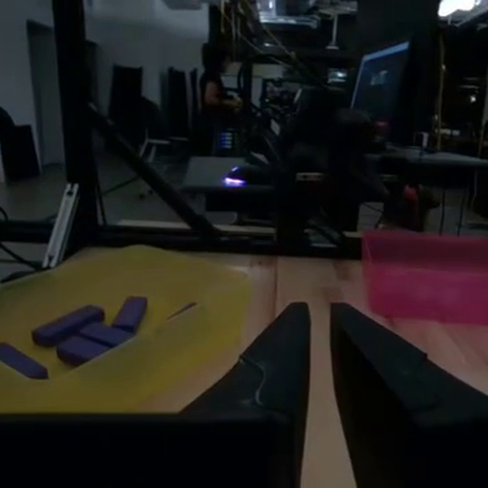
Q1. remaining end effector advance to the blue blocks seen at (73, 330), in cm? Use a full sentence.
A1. The forward offset of the blue blocks seen at (73, 330) from the gripper's fingertips along the approach axis is 30.5cm.

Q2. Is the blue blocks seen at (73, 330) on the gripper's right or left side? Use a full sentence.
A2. With the gripper as reference, the blue blocks seen at (73, 330) sits to the left.

